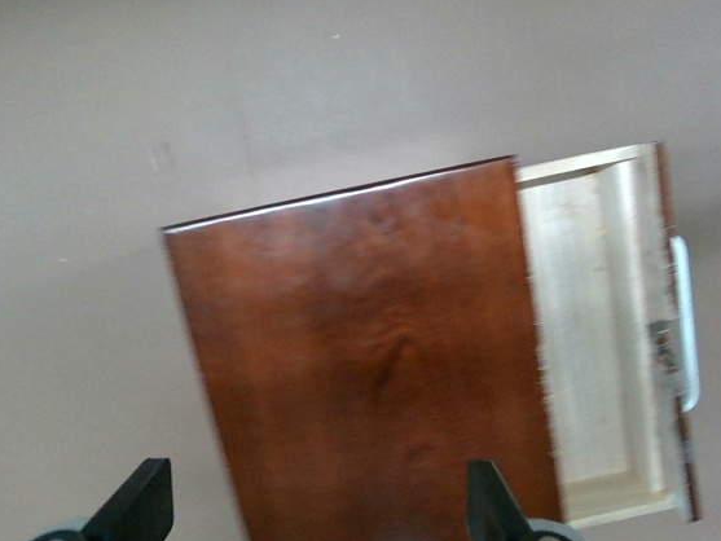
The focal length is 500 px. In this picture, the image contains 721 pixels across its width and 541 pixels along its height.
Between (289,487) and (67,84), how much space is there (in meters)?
0.477

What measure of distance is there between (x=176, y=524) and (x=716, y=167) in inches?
30.33

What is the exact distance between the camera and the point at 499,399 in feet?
1.254

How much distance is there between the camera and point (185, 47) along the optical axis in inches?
21.00

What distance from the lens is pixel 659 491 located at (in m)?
0.445

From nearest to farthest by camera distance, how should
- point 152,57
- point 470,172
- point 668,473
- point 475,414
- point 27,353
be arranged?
point 470,172, point 475,414, point 668,473, point 152,57, point 27,353

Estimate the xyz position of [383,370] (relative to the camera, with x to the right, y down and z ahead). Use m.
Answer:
(0.017, 0.076, 0.377)

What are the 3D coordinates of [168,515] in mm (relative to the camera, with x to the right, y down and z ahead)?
(-57, 73, 144)

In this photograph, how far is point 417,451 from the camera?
38.8cm

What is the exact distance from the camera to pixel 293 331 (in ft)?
1.219

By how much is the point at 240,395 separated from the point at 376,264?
145 millimetres

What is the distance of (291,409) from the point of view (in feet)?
1.252

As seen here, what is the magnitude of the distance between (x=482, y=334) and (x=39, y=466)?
0.580 meters

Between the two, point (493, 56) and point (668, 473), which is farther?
point (493, 56)

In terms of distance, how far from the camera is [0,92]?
53.7 cm

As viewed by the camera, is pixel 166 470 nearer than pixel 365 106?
Yes

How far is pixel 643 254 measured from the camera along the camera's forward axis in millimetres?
405

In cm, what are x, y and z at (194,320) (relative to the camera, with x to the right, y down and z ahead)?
(-12.4, 3.7, 37.0)

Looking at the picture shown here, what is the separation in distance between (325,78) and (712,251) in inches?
18.84

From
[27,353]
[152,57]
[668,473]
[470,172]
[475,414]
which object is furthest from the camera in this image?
[27,353]

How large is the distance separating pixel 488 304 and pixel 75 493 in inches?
22.70

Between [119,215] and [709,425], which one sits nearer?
[119,215]

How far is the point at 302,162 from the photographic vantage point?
555 millimetres
